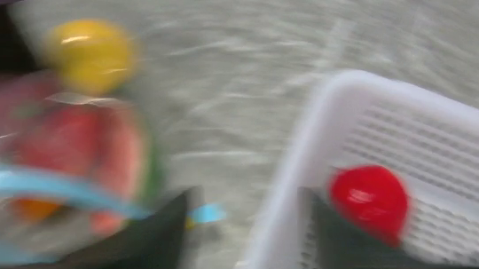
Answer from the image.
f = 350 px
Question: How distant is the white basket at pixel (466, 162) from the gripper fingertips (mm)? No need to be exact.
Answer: 257

